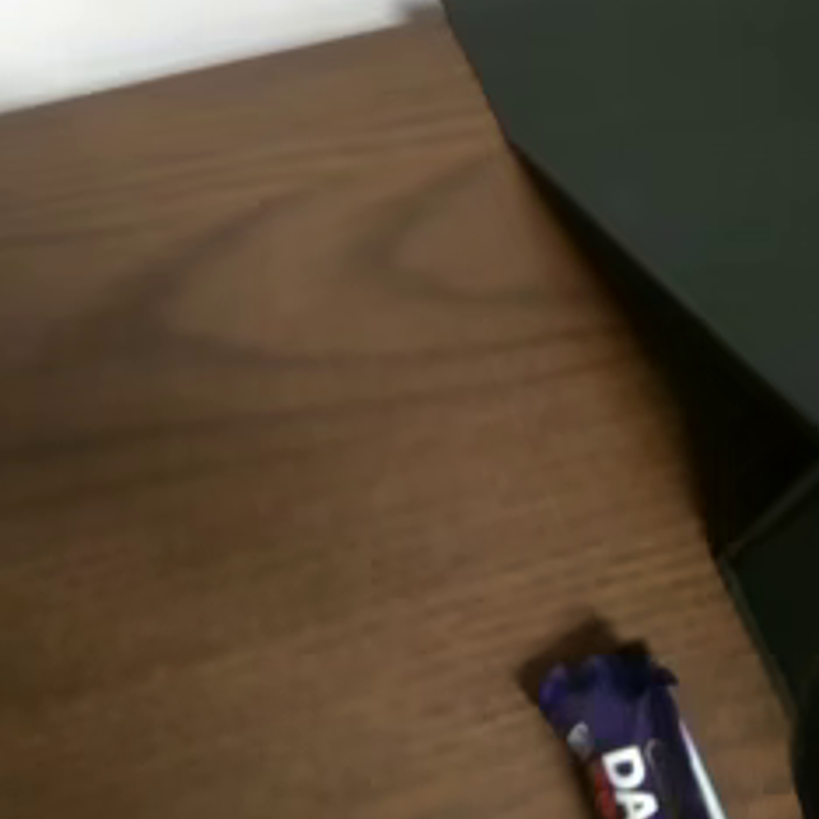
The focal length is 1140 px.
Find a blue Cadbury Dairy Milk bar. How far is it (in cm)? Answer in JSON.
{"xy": [603, 694], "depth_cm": 29.7}
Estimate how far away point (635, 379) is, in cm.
37.0
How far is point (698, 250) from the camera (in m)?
0.34
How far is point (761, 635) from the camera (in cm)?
32.5
